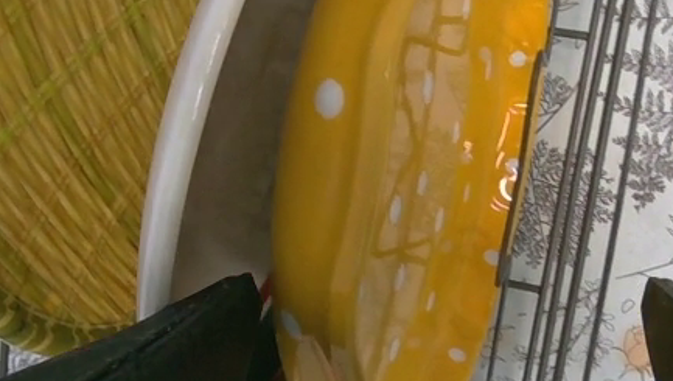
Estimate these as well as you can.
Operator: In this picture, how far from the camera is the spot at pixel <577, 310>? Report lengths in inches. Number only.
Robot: 11.4
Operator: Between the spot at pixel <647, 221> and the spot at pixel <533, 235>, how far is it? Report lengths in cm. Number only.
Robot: 5.1
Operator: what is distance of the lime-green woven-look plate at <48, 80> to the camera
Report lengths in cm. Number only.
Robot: 22.8
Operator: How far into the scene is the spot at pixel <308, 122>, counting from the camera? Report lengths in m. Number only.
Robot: 0.139
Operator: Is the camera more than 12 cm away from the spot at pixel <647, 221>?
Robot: Yep.
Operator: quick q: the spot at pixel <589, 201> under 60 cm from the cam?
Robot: Yep.
